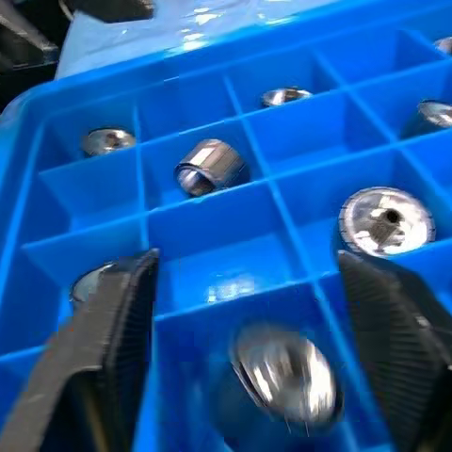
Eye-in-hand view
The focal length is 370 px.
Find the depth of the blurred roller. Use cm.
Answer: 9.9 cm
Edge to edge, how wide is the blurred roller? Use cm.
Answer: 2.3 cm
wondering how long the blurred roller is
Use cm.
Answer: 3.2 cm
